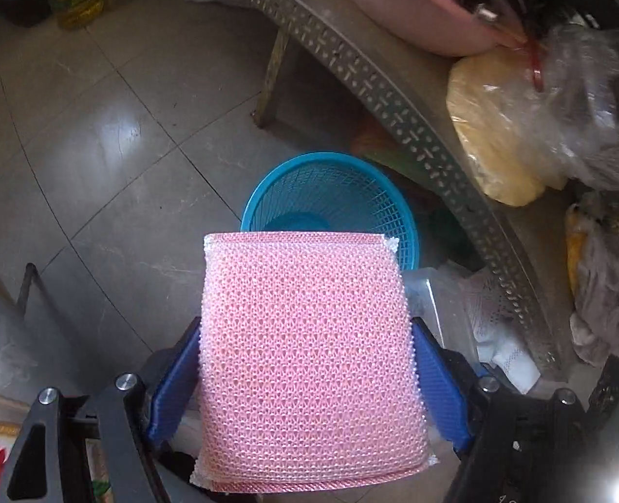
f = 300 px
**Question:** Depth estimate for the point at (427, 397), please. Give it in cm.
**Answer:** Close to 8.6 cm.

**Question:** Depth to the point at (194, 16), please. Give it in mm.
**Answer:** That's 567 mm.

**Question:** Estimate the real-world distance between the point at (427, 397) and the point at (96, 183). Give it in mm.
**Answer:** Roughly 639 mm in a straight line.

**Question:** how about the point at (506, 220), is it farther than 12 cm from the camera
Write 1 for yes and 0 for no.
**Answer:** 1

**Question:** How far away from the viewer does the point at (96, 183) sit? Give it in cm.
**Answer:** It's about 48.0 cm away.

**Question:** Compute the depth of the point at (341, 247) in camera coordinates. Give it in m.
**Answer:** I'd say 0.123 m.

